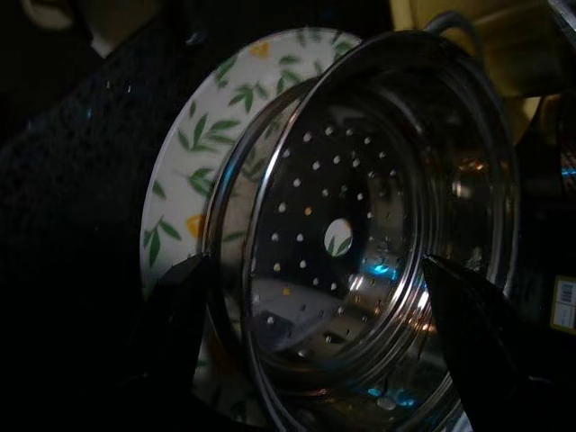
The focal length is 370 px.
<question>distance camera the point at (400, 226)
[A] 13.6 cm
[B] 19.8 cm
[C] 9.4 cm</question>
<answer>[B] 19.8 cm</answer>
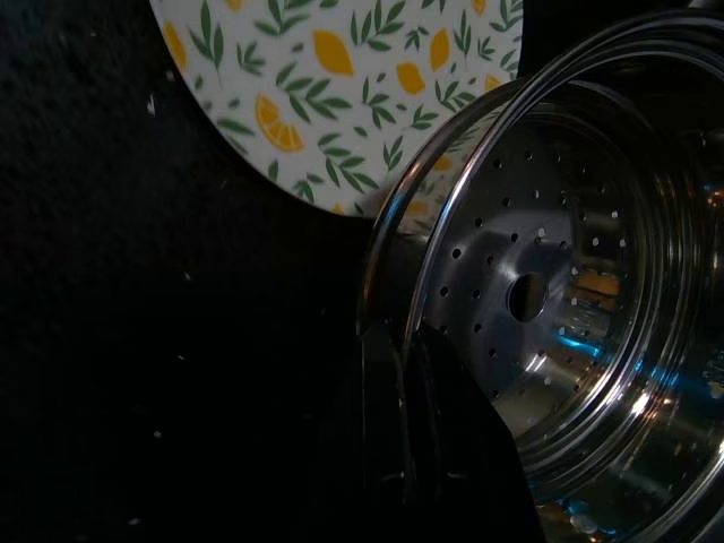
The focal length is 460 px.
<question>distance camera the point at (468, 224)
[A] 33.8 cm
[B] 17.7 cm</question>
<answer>[B] 17.7 cm</answer>
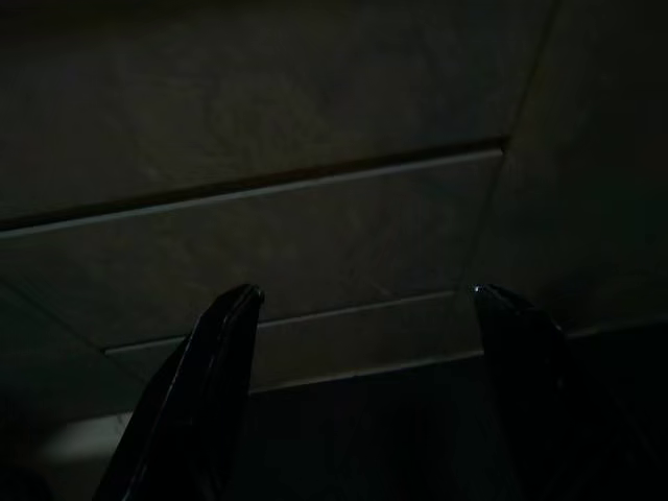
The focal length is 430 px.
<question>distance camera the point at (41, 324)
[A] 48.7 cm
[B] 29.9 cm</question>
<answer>[A] 48.7 cm</answer>
